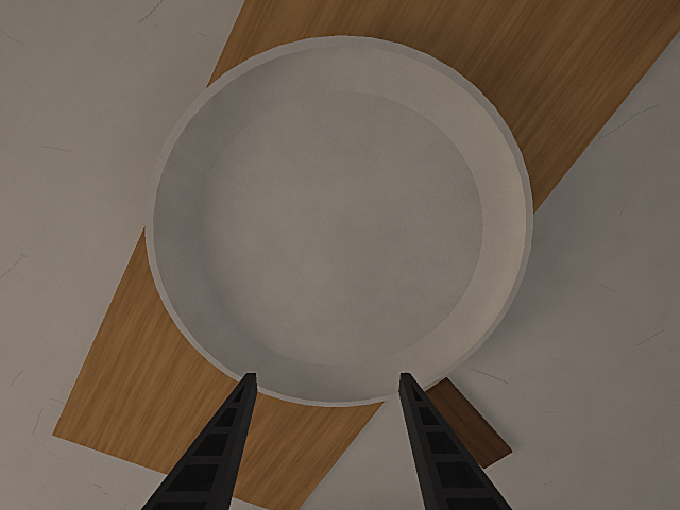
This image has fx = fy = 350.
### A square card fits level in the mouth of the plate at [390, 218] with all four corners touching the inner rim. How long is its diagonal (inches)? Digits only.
8.5

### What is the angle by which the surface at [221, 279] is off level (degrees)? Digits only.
0

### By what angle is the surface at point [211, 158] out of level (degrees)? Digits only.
21

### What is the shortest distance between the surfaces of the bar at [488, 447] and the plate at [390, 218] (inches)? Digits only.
1.1

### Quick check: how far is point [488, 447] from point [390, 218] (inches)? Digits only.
8.6

